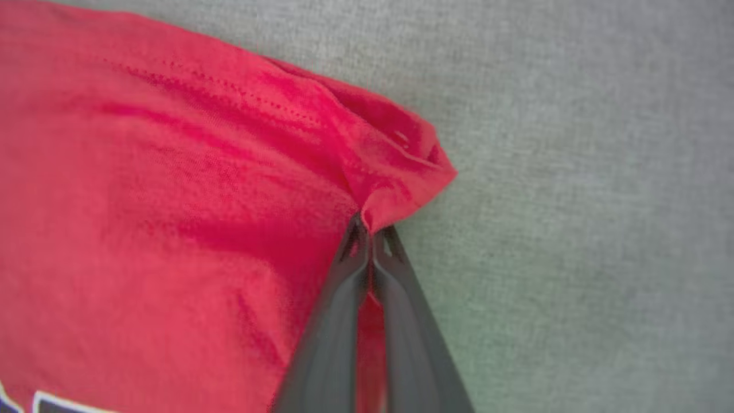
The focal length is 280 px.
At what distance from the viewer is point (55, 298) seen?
0.342ft

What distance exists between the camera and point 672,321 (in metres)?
0.110

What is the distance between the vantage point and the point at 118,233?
10.6cm

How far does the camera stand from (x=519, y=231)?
0.110 m

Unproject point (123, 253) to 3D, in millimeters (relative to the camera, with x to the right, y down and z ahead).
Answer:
(-93, 19, 105)

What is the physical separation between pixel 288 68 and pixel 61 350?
0.145 m

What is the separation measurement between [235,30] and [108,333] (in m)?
0.126

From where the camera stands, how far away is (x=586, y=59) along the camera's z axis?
10.5 cm

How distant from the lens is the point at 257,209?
0.356 feet

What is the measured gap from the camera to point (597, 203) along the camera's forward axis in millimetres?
107

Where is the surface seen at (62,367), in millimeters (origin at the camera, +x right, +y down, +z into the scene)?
(-123, 67, 105)

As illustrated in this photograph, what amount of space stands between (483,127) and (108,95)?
145 millimetres

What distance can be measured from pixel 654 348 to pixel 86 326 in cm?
23.2

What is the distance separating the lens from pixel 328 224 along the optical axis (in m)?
0.107

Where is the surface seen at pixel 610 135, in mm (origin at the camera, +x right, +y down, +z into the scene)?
(96, -27, 106)

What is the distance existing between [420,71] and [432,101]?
0.012m

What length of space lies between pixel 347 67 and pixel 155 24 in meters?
0.073

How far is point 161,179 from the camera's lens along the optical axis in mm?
107
